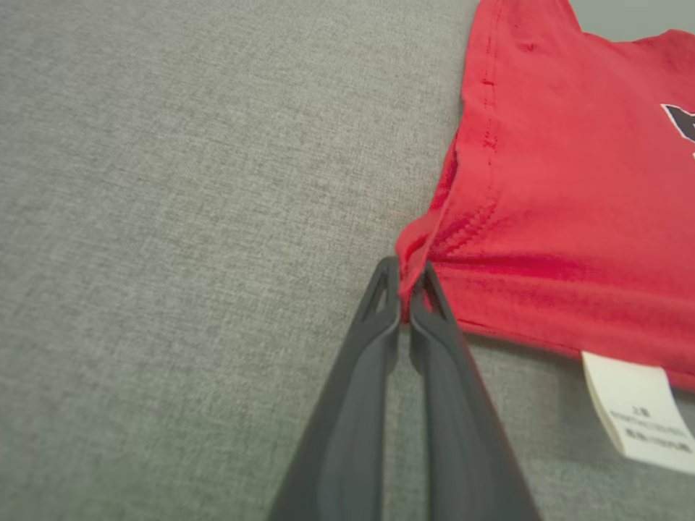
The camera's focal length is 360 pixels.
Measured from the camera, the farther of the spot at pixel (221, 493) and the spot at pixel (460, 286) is the spot at pixel (460, 286).
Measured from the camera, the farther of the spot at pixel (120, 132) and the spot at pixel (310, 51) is the spot at pixel (310, 51).
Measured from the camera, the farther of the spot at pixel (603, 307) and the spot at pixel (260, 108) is the spot at pixel (260, 108).
